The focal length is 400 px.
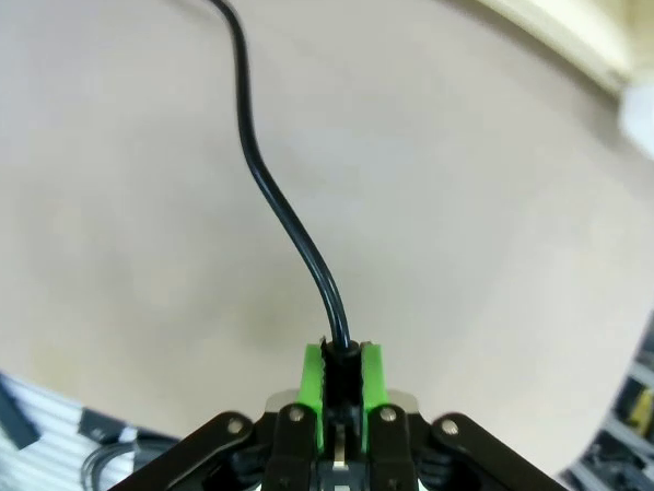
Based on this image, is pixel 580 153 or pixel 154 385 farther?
pixel 580 153

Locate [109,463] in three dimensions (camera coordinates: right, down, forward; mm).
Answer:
(-291, 288, 415)

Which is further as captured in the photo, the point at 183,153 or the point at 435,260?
the point at 435,260

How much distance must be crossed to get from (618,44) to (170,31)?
13.00 inches

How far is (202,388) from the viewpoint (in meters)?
0.284

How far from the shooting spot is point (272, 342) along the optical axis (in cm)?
28.6

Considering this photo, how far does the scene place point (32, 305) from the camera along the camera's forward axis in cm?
24.9

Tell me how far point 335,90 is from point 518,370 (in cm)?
29.4

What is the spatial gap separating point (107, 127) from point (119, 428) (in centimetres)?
36.3

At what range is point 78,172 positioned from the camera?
0.239 meters

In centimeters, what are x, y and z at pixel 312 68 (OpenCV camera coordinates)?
(-1.0, -12.2, 25.4)

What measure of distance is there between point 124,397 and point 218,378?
0.275 feet

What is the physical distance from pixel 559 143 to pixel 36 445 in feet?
2.426

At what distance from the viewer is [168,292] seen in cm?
26.6

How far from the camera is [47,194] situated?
237mm

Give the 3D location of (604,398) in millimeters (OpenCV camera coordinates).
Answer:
(337, 182, 370)

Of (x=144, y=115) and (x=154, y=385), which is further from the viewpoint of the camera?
(x=154, y=385)

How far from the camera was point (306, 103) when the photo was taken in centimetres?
25.8

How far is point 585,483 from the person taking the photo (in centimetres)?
141.1

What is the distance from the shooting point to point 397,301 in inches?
11.66

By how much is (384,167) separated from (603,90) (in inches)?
9.63
